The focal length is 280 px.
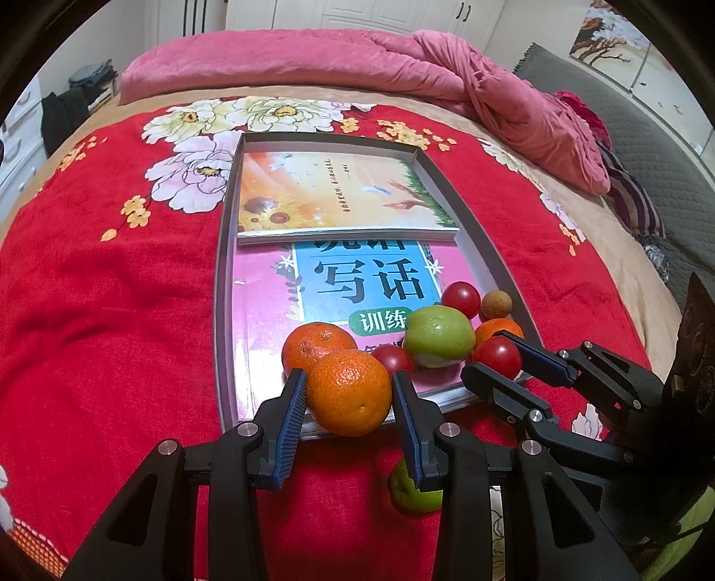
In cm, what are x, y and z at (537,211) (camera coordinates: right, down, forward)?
(28.8, -14.7, 33.9)

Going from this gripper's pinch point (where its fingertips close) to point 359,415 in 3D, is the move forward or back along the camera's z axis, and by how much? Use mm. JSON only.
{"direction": "back", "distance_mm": 27}

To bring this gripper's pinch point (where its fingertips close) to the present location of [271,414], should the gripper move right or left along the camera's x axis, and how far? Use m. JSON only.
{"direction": "left", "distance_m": 0.027}

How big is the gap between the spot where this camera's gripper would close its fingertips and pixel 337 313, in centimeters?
6.6

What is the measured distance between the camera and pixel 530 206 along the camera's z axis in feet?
1.111

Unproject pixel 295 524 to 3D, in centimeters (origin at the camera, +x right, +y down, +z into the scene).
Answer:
(-3.2, 12.2, 11.6)

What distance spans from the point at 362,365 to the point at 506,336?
9.5 centimetres

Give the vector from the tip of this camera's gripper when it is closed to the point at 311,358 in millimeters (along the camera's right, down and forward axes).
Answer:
(-20, -9, 3)

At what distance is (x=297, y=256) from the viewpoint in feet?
0.677

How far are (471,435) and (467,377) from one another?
71 mm

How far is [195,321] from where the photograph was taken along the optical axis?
164 millimetres

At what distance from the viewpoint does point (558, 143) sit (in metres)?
0.457

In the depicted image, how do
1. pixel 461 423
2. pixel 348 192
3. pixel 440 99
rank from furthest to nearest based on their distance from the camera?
pixel 440 99 > pixel 348 192 > pixel 461 423

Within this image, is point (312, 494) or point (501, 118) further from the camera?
point (501, 118)

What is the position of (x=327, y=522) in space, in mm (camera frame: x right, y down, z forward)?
(-14, 123, 121)

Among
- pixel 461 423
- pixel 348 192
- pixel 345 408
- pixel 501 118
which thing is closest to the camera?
pixel 345 408

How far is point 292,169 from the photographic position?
25.4 cm

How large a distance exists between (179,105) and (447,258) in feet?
1.560

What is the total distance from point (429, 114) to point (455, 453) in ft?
2.164

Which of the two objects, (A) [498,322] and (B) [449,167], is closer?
(A) [498,322]

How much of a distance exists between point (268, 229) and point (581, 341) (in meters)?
0.341

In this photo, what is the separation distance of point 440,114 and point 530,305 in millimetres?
553

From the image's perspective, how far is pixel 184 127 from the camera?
265 mm

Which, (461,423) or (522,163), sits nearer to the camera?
(461,423)

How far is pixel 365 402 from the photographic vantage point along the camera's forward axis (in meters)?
0.105

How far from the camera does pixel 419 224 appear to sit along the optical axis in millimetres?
241

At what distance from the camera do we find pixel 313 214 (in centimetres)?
22.0
